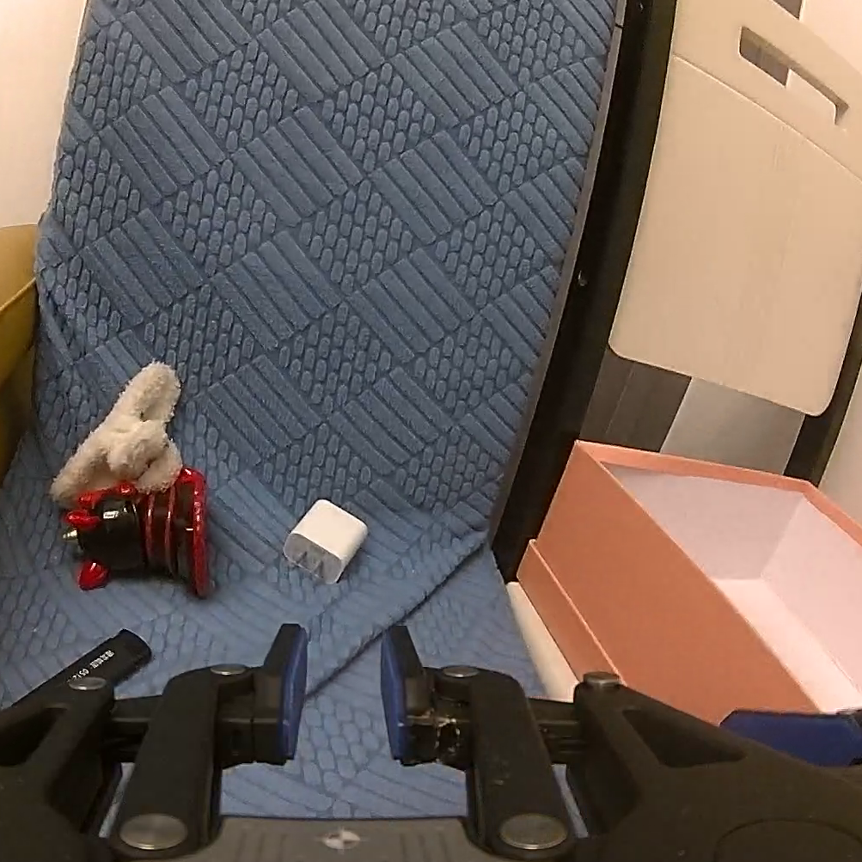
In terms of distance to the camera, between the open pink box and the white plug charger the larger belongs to the white plug charger.
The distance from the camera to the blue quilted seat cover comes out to 17 inches.
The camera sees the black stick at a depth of 13 inches.
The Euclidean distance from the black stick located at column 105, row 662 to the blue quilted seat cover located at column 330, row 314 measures 10 inches.
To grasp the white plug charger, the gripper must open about 2 inches.
